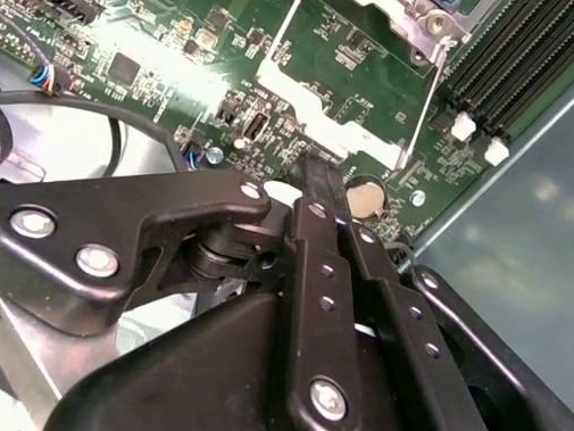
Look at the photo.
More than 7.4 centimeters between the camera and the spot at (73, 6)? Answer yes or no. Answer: yes
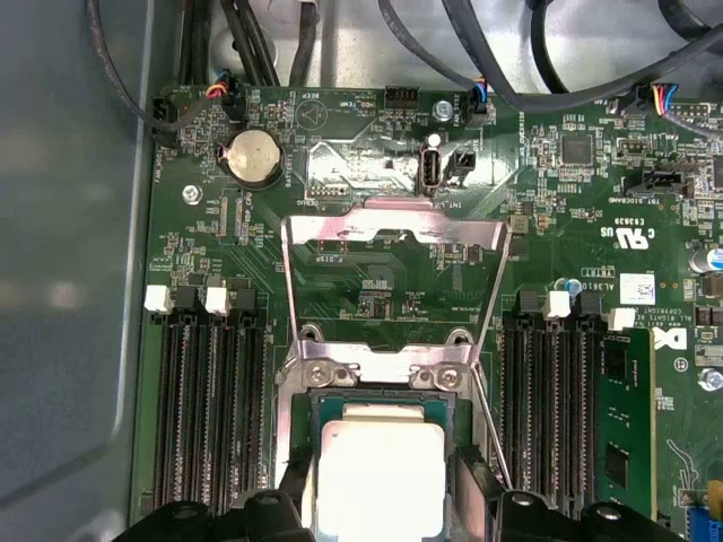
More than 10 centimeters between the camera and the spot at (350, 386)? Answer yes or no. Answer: yes
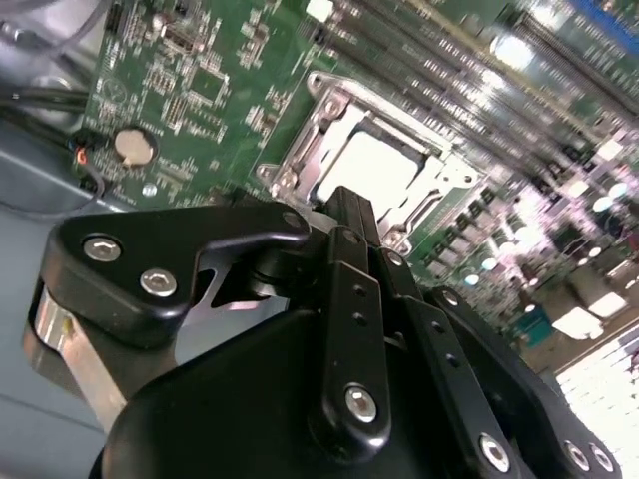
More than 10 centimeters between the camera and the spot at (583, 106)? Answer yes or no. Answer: yes
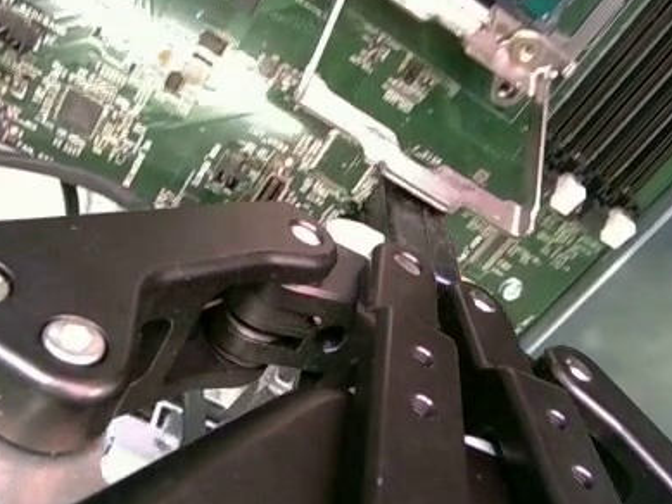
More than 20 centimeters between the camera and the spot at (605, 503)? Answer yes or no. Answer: no
